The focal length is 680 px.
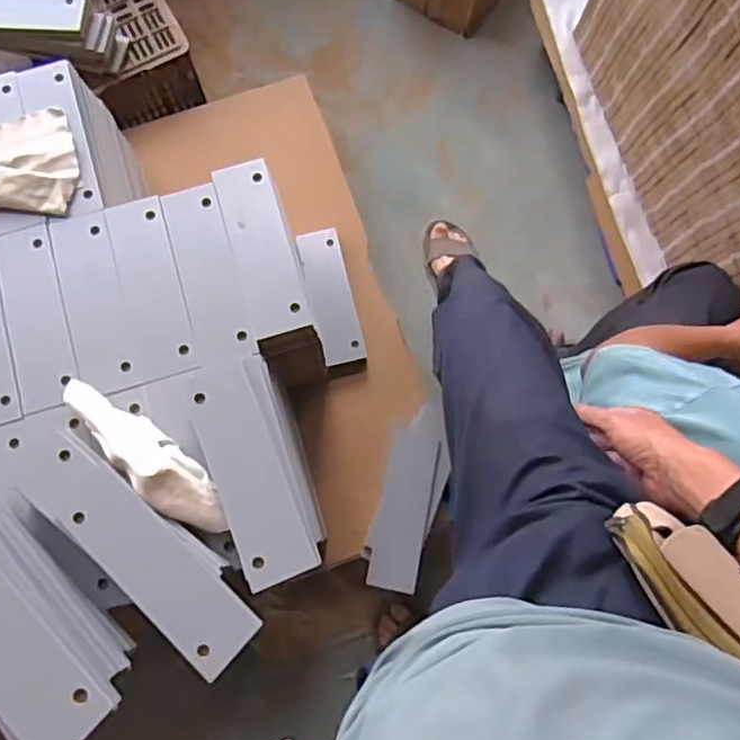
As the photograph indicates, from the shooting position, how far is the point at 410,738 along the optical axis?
1.167 feet

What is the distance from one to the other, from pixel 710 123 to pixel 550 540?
0.89m

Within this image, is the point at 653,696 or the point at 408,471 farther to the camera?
the point at 408,471

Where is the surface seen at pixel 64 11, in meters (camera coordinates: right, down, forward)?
(-0.557, -0.653, 1.172)

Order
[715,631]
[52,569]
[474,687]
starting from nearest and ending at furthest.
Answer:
[474,687]
[715,631]
[52,569]

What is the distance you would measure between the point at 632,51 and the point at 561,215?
0.36 metres

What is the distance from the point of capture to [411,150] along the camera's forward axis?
1.44m

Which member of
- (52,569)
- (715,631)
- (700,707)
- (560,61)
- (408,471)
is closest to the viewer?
(700,707)

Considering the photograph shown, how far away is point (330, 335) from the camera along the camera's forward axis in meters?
1.27

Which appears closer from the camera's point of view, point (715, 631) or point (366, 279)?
point (715, 631)

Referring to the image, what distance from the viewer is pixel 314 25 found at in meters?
1.56

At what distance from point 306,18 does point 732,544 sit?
1.49m

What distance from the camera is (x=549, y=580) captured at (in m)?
0.50

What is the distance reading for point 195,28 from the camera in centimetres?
157.3

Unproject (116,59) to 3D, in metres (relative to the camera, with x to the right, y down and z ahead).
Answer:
(-0.495, -0.607, 1.264)

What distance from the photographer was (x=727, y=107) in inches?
41.23

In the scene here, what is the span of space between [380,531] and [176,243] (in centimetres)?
60.0

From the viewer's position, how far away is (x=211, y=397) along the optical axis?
84.7 cm

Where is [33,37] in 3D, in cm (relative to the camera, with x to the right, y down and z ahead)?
(-62.5, -61.6, 119.4)

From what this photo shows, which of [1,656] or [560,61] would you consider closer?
[1,656]

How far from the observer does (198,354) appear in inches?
36.51

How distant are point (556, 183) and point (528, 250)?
6.71 inches

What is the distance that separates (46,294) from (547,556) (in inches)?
29.98
